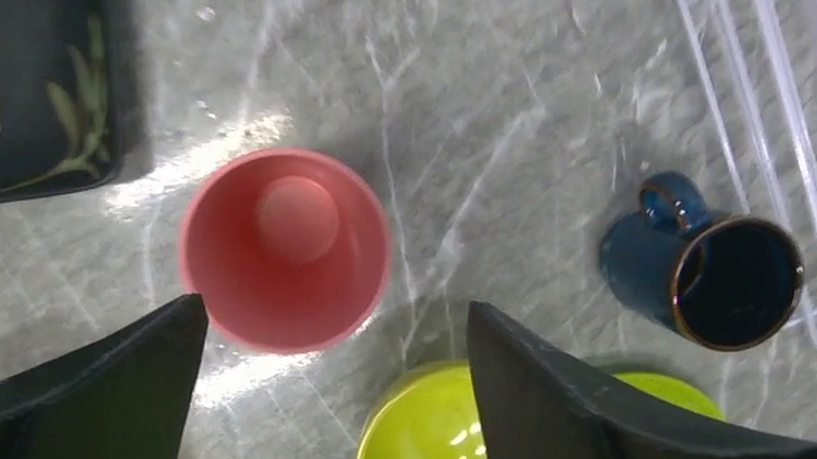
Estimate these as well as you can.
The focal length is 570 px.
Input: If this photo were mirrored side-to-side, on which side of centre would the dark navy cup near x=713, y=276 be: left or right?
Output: left
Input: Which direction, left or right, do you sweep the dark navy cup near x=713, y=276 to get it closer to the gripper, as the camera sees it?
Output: left
